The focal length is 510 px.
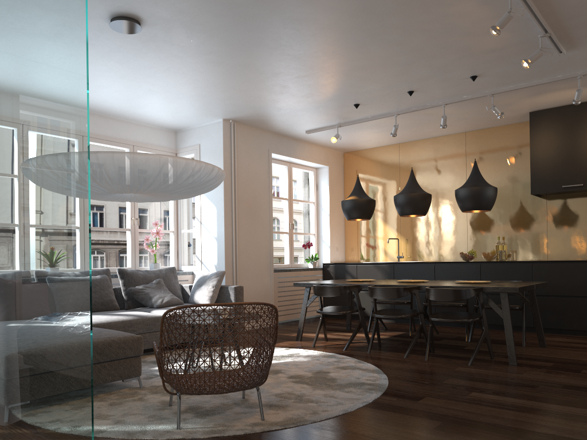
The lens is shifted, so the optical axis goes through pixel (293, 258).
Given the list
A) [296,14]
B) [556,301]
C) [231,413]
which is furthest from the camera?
[556,301]

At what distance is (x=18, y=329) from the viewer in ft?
8.12

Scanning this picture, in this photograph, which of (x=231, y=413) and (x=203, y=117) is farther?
(x=203, y=117)

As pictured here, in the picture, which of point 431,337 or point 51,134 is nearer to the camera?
point 51,134

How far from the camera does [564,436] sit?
104 inches

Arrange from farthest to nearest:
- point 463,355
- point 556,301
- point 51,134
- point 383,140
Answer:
point 383,140 → point 556,301 → point 463,355 → point 51,134

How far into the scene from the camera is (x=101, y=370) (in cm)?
351

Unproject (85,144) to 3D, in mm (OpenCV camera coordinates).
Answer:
(-849, -466, 2072)

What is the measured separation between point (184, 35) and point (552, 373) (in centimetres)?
404

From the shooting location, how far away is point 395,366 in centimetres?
443

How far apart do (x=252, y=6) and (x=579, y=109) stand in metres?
4.46

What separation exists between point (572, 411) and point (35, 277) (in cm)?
310

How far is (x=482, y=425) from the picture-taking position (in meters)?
2.84

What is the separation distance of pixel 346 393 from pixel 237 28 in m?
2.93

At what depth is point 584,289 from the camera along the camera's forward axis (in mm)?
5877

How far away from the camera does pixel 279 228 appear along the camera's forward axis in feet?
173

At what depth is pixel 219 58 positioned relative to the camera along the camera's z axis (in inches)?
182

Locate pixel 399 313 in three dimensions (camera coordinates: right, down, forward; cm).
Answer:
(105, 55, 503)

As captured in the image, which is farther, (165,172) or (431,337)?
(431,337)

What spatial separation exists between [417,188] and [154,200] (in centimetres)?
286

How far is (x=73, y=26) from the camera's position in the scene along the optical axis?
2.12 metres

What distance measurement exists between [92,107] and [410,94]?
3704mm

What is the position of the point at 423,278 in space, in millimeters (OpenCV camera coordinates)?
(1832, 290, 7121)
